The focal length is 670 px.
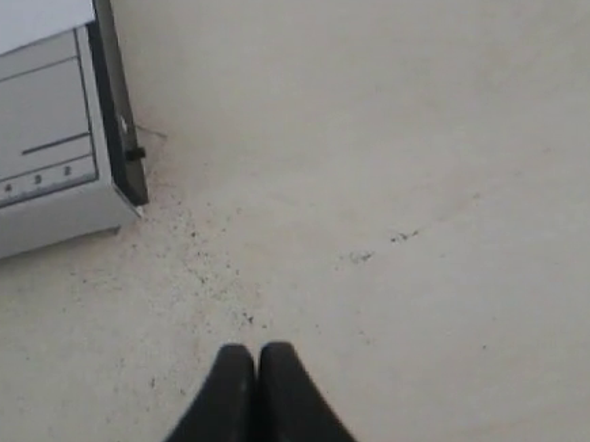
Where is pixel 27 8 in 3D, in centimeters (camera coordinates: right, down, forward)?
(-9.8, -7.8, 24.0)

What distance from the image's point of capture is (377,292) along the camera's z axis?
0.221 meters

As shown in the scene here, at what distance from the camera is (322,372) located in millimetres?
214

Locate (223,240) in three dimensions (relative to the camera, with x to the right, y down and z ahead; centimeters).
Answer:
(-2.5, 0.7, 23.5)

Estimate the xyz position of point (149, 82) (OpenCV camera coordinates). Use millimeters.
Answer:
(-58, -56, 265)

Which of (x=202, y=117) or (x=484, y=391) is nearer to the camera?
(x=484, y=391)

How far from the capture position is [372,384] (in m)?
0.211

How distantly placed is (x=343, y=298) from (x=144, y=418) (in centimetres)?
7.6

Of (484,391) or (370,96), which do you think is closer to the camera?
(484,391)

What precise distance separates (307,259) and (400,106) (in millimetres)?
67

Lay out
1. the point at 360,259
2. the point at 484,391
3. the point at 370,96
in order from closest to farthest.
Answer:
the point at 484,391 < the point at 360,259 < the point at 370,96

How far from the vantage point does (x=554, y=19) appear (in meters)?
0.250

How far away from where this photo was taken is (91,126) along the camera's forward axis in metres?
0.216

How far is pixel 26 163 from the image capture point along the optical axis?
0.703 ft

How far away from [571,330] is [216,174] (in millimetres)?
129

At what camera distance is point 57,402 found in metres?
0.222

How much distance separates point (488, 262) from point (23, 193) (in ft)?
0.495

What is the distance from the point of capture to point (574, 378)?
8.04 inches

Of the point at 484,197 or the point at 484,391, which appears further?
the point at 484,197

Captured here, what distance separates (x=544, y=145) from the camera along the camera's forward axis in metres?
0.233

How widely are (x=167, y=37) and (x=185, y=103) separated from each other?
0.034 m

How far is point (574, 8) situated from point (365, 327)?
0.462 feet

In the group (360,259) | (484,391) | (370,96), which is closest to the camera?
(484,391)
